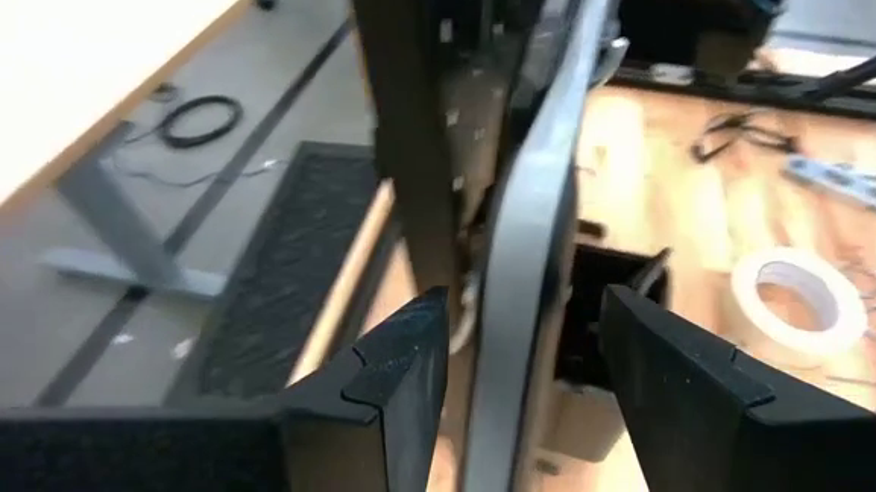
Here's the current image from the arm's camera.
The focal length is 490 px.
For the fingers to line up with the roll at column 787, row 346, the hand should shift 0.254 m to the right.
Measured along the approach axis, the fingertips are short of the roll by 0.276 m.
Measured in the wrist cam image, the roll's vertical distance from the end effector's aim line is 0.196 m down.
